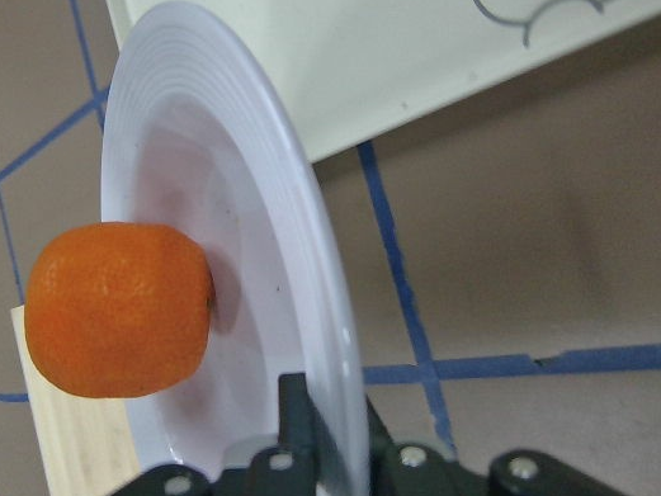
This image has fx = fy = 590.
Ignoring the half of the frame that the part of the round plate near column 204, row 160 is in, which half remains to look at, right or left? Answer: right
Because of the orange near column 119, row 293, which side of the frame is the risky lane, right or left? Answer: left
